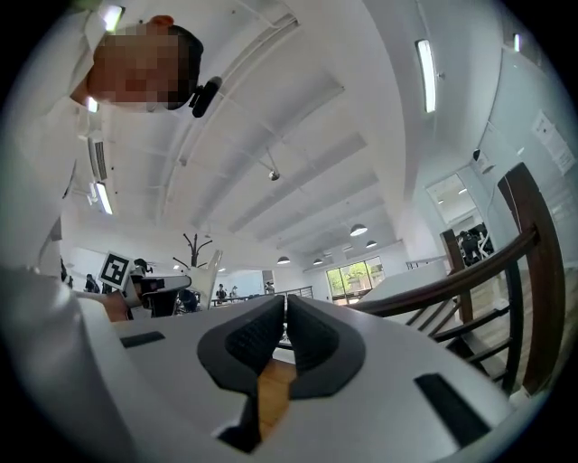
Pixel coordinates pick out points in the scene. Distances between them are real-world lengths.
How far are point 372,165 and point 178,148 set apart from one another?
4408mm

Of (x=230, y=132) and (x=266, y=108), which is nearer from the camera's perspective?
(x=266, y=108)

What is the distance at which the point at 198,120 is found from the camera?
1467 millimetres

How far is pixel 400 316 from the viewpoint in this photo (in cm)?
125.3

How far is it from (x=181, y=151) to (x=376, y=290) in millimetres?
3753

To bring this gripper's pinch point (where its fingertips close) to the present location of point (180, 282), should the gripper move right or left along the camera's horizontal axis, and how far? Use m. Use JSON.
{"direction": "left", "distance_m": 0.212}

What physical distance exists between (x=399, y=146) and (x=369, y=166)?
232.6 centimetres

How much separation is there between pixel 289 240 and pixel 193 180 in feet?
14.55

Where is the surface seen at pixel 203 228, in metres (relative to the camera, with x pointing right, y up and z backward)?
(-3.126, 0.015, -4.466)

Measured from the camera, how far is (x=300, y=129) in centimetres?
207.0

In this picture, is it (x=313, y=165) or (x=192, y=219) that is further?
(x=192, y=219)

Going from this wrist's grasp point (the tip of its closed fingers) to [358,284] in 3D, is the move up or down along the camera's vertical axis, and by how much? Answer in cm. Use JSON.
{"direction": "down", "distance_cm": 258.1}

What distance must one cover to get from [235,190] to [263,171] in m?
0.97

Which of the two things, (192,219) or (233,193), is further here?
(192,219)

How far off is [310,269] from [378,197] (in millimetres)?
4326

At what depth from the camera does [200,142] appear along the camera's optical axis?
2.01 metres

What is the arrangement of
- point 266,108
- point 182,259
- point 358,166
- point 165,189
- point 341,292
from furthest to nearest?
point 341,292 > point 182,259 > point 358,166 > point 165,189 > point 266,108

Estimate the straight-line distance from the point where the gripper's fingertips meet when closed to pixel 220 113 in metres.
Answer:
2.71

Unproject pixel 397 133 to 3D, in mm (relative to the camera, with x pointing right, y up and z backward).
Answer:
(1132, 999, -1023)

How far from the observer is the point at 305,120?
1.93 metres

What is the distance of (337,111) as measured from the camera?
1.94 metres

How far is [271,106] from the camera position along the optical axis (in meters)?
1.75

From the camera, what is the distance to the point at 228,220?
15.343 feet

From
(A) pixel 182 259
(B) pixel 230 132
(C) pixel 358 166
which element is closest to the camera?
(B) pixel 230 132

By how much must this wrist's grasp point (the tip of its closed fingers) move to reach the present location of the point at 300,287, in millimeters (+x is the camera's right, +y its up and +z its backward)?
(497, -2650, -5895)

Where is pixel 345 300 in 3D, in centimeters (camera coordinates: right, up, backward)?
(266.3, -343.7, -579.8)

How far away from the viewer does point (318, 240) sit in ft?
20.37
